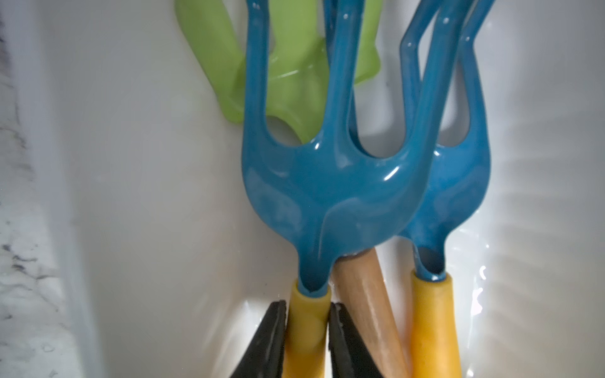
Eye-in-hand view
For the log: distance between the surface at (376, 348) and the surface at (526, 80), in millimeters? 132 mm.
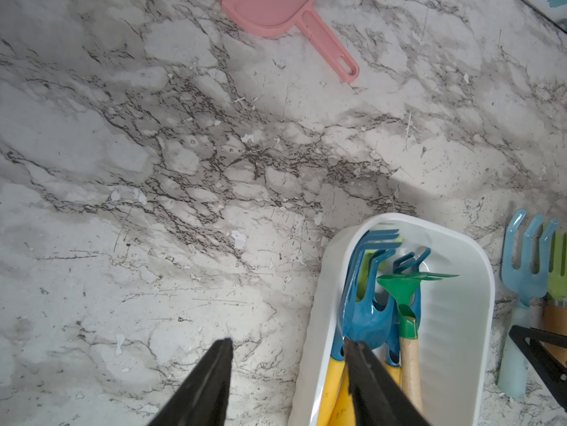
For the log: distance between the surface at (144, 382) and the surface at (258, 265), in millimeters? 128 mm.
